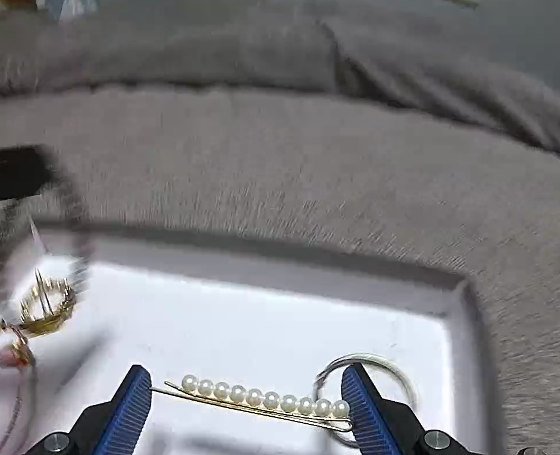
Question: Depth reading at the spot at (516, 432)? Tell me briefly.
Answer: 130 mm or so.

Question: what is distance of the spot at (180, 54) to the camera
Tell me briefly.
Answer: Approximately 572 mm.

Question: Which is the closer of the two, the spot at (489, 309) or the spot at (72, 415)? Answer in a sentence.
Answer: The spot at (72, 415) is nearer the lens.

Question: Give the depth of the spot at (362, 6) relative to the camera. Answer in a sentence.
Answer: The depth is 980 mm.

Question: distance camera the spot at (100, 72)
Tell me briefly.
Answer: 605 mm, roughly.

Question: What's the depth to the spot at (139, 291)? Answer in a sentence.
Answer: It's roughly 203 mm from the lens.

